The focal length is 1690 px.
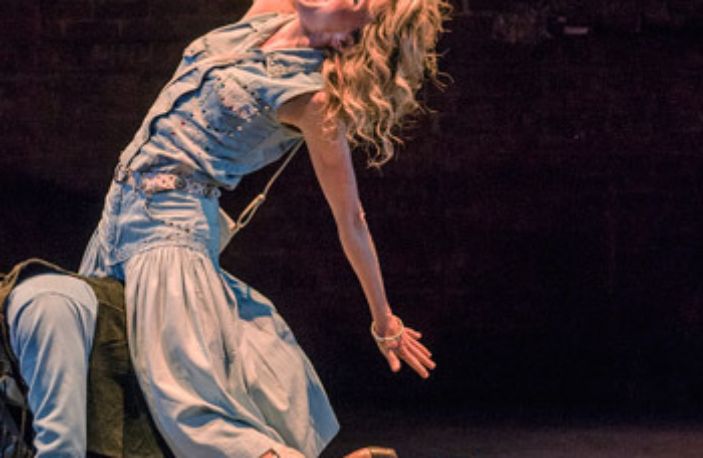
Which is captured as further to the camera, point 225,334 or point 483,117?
point 483,117

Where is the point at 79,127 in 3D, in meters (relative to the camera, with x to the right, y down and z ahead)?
(-1.38, -0.51, 8.47)

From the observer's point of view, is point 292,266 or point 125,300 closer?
point 125,300

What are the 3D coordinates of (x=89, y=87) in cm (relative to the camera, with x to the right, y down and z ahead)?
(-132, -72, 847)

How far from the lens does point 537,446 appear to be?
6804 mm

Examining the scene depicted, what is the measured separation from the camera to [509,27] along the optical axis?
27.7 ft

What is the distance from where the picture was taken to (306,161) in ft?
28.0

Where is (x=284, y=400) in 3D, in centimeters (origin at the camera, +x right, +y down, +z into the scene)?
(-15, 38, 374)

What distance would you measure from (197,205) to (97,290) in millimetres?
298

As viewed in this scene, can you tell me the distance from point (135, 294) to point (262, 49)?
62 cm

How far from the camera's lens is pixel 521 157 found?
8.50 m

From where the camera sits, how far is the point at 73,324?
3503mm

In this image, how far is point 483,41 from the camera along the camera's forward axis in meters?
8.46

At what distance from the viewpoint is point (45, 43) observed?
8.46 m

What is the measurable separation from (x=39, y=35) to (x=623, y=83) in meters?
2.94

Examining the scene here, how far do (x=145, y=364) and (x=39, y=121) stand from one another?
5086 millimetres

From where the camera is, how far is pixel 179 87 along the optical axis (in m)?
3.82

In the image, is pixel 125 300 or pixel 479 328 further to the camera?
pixel 479 328

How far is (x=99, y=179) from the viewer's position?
27.9 feet

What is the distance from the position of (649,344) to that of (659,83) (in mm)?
1303

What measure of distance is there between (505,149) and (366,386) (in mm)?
1377
